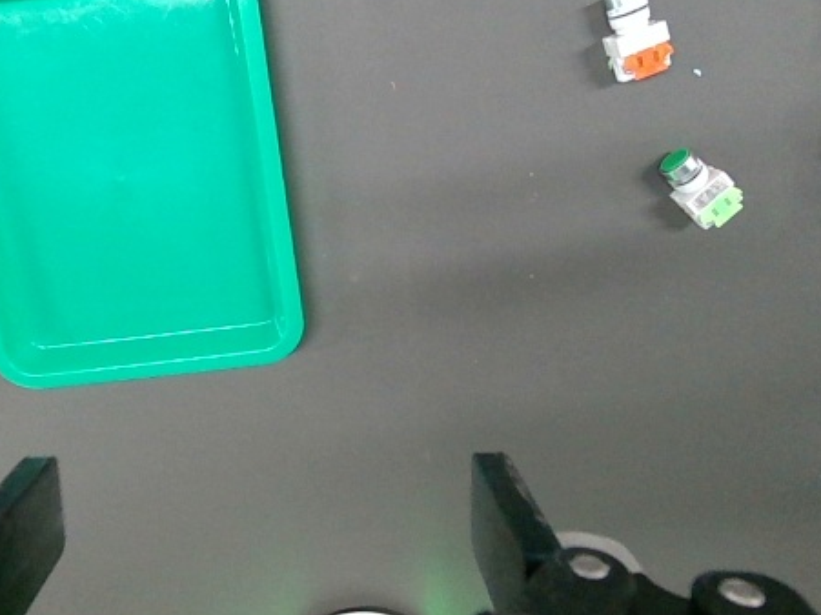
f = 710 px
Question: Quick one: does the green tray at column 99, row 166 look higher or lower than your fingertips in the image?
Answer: higher

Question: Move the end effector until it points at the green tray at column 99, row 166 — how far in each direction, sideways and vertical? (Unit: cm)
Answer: 16.1 left / 8.2 up

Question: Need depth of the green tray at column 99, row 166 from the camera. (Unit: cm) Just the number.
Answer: 56.3

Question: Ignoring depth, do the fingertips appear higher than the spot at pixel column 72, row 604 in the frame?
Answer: yes

